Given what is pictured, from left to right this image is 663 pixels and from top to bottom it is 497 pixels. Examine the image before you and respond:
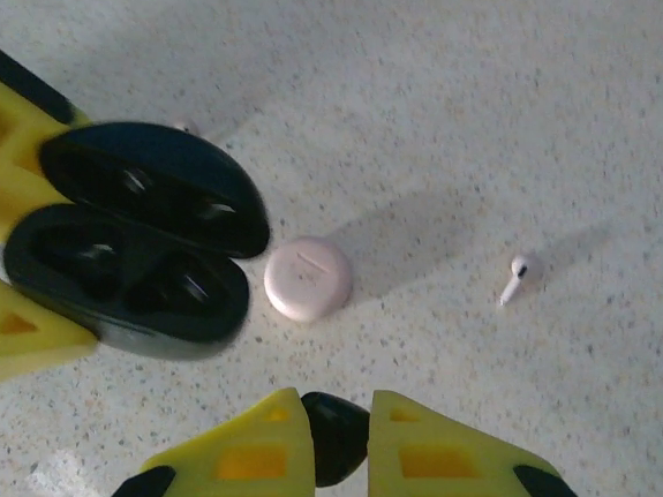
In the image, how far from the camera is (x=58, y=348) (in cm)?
8.9

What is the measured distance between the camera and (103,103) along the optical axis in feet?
1.107

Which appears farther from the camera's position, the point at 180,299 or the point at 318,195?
the point at 318,195

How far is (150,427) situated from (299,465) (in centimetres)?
21.5

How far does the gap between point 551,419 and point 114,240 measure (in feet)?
0.745

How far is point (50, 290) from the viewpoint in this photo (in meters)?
0.083

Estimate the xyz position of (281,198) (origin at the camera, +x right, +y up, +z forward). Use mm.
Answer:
(-32, 32, 292)

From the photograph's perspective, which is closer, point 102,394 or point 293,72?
point 102,394

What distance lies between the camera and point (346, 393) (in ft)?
0.797

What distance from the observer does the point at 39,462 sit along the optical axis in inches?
9.57

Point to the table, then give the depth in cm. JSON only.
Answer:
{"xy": [483, 108], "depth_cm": 30.6}

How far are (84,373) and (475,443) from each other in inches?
10.08

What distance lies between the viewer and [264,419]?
3.07 inches

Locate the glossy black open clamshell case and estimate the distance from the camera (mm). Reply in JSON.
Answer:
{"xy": [137, 246], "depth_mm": 91}

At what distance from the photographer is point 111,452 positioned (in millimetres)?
242

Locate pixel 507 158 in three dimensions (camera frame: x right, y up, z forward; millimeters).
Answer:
(114, 58, 289)

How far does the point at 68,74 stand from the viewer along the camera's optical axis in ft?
1.158

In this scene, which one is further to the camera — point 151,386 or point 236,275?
point 151,386

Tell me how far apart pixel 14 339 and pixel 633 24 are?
40.8 cm
